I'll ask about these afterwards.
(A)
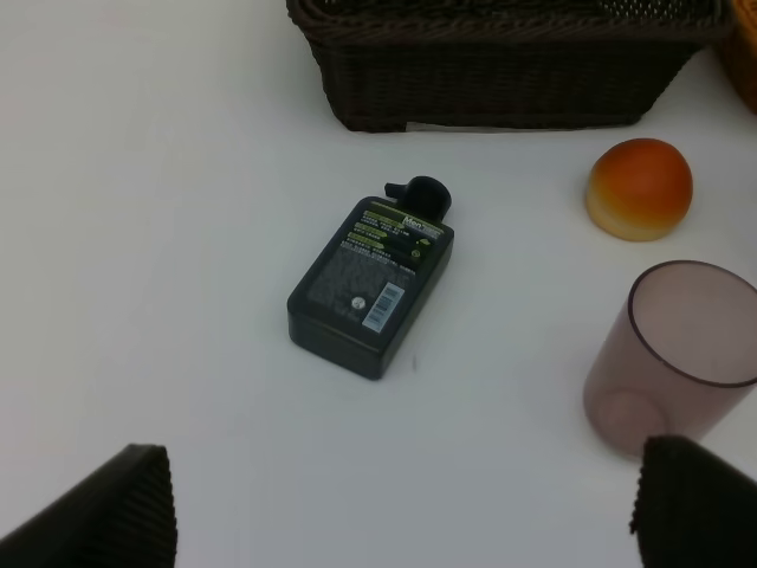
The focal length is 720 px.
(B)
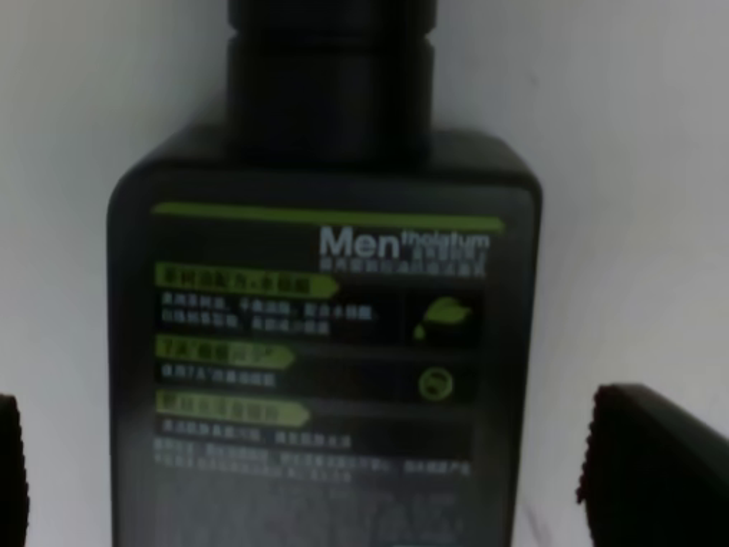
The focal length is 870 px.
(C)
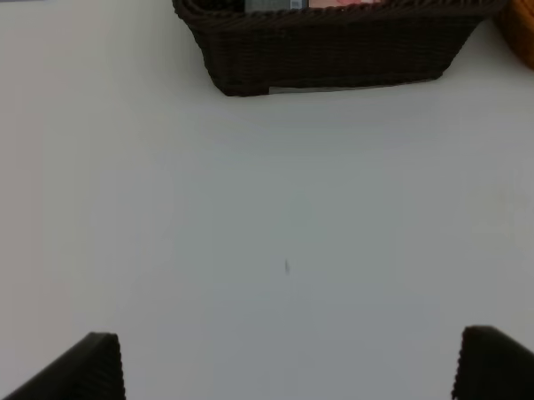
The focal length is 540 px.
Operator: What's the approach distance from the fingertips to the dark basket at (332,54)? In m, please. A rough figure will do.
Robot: 0.41 meters
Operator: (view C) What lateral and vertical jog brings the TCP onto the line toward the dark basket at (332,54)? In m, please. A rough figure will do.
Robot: 0.05 meters to the right and 0.02 meters up
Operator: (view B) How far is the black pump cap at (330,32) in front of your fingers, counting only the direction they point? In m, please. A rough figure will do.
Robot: 0.02 meters
